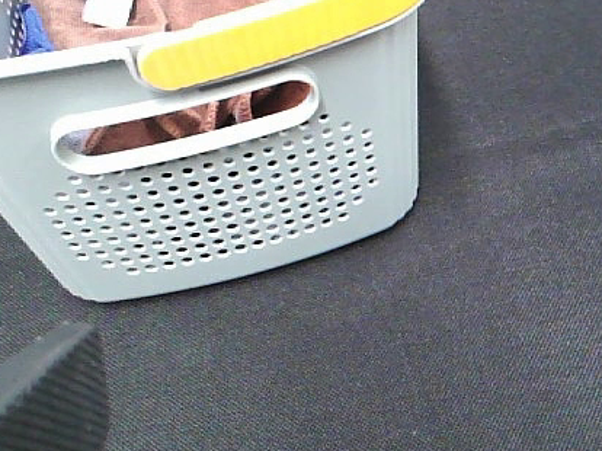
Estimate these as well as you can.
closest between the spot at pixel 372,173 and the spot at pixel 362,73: The spot at pixel 362,73.
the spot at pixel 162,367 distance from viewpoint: 0.414 m.
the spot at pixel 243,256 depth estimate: 0.420 m.
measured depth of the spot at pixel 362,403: 0.380 m.
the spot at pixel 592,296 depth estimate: 0.395 m.
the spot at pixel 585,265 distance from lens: 0.408 m.
